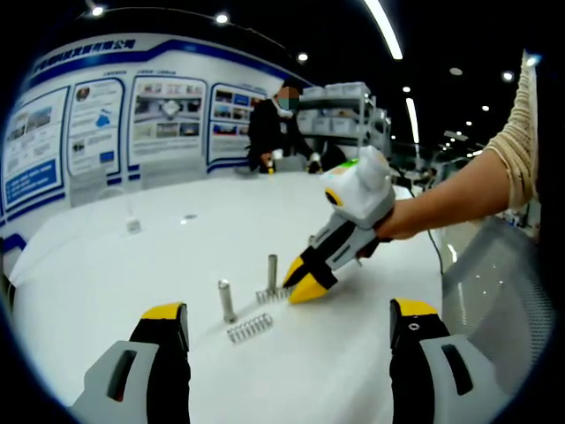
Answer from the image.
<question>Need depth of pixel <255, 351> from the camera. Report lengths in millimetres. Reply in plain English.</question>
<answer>Pixel <255, 351> is at a depth of 154 millimetres.</answer>
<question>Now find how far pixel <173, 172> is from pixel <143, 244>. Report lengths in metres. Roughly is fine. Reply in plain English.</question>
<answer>Between pixel <143, 244> and pixel <173, 172>, the distance is 0.76 metres.</answer>
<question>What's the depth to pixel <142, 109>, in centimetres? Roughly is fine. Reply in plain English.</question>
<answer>The camera is separated from pixel <142, 109> by 131 centimetres.</answer>
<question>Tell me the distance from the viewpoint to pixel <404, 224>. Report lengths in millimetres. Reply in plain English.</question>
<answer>The camera is separated from pixel <404, 224> by 197 millimetres.</answer>
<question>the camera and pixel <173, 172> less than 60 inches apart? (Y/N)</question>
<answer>Y.</answer>
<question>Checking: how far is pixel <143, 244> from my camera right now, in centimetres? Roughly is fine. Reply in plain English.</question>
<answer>Seen from the camera, pixel <143, 244> lies at a depth of 31 centimetres.</answer>
